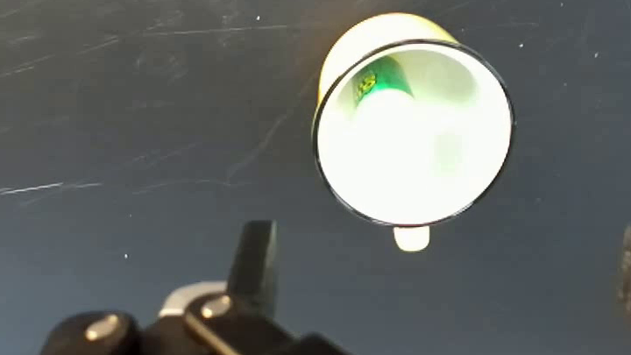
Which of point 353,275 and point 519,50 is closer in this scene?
point 519,50

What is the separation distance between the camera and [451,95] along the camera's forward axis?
0.320 meters

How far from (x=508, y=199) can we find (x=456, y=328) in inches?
4.24

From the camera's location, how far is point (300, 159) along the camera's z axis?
400 mm

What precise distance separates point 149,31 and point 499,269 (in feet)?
0.899

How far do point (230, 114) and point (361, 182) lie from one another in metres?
0.113

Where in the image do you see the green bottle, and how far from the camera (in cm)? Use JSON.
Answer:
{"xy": [389, 79], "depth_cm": 29.5}

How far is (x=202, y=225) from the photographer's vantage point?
420 millimetres

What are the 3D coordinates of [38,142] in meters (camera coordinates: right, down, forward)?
(-0.167, -0.021, 0.393)

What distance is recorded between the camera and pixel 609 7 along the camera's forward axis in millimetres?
360

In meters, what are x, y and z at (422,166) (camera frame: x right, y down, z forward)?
(0.053, -0.006, 0.314)

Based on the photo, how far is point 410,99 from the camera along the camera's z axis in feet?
0.923

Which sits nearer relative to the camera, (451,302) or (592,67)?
(592,67)

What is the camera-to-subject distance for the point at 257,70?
1.228 ft

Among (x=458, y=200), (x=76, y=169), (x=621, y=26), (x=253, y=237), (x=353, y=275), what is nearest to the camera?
(x=253, y=237)

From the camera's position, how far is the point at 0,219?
1.368ft

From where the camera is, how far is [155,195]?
41.0cm

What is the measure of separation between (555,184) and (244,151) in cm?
20.0
